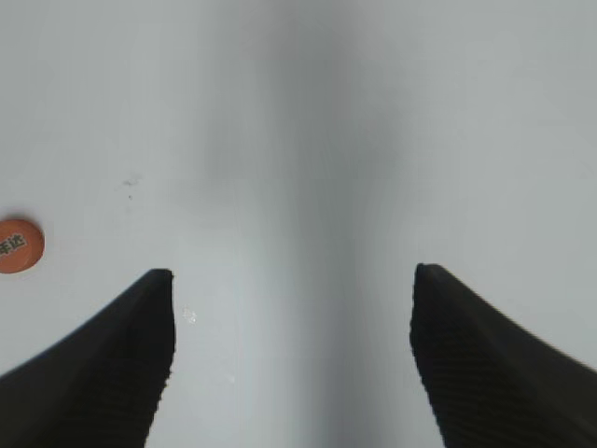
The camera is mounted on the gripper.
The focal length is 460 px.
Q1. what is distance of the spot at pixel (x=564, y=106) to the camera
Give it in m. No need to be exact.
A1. 0.27 meters

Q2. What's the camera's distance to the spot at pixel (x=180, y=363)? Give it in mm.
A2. 271 millimeters

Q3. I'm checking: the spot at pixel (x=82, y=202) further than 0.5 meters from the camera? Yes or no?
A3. no

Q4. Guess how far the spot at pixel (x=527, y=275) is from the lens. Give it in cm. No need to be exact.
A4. 28 centimeters

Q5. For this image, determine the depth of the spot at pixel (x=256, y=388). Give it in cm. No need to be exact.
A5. 28 centimeters

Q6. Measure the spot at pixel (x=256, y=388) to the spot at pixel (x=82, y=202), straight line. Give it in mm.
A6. 148 millimeters

